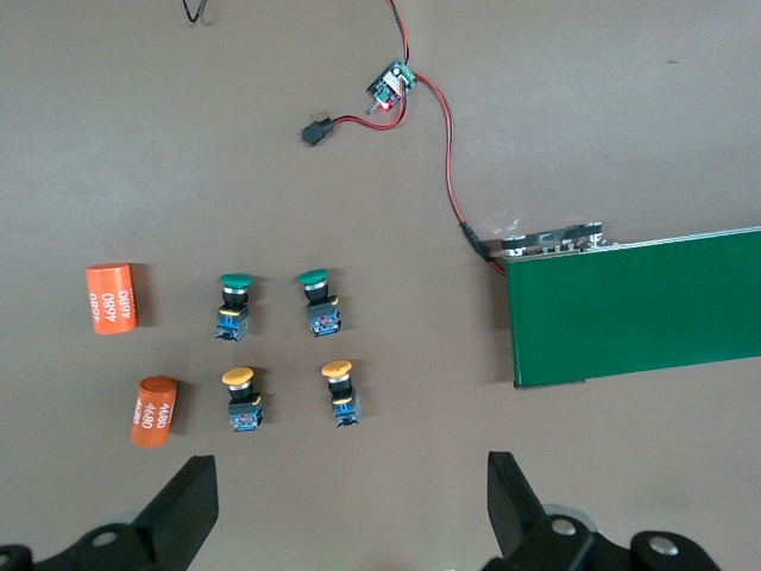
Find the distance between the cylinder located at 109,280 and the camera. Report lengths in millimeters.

544 mm

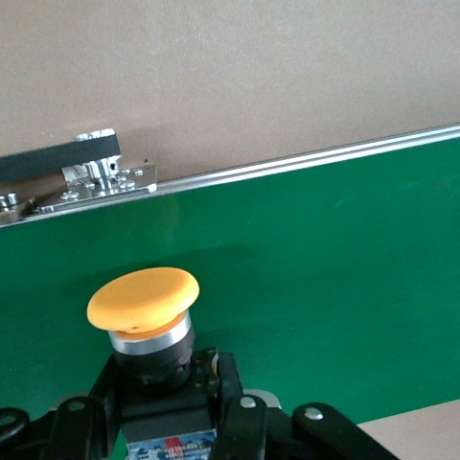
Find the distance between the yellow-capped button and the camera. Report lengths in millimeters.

118 mm

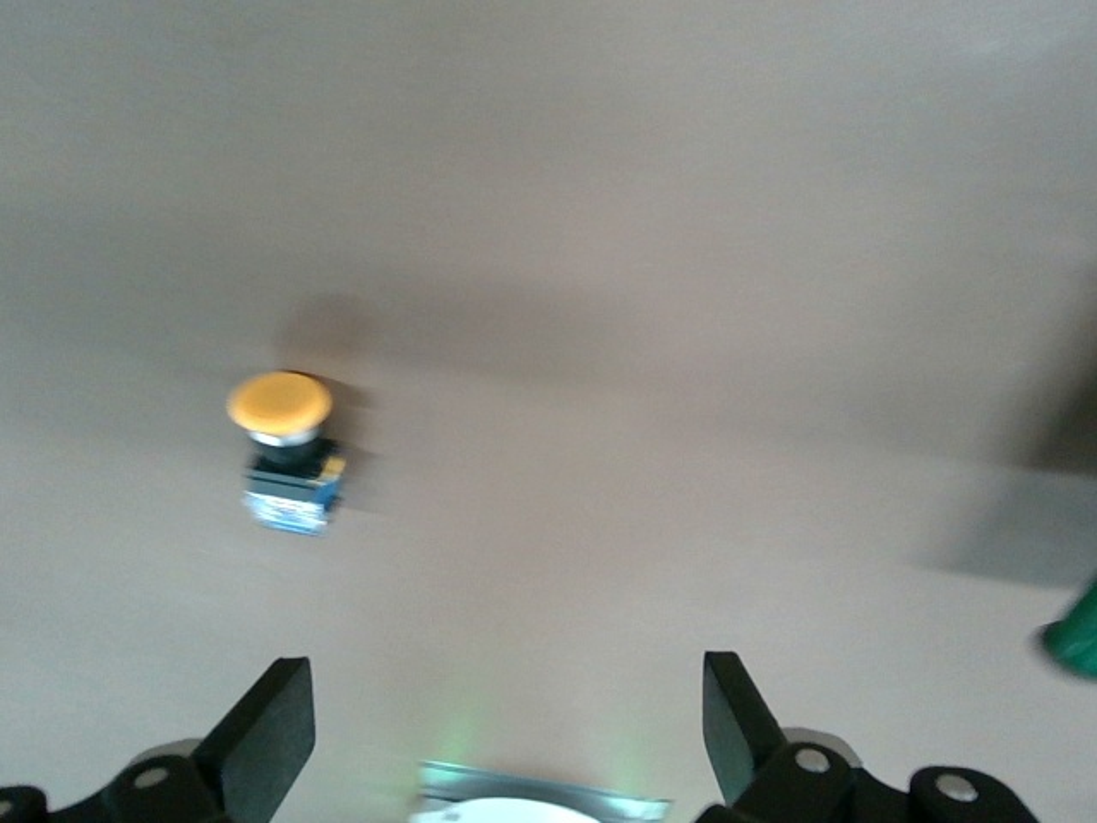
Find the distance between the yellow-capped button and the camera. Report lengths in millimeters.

290 mm

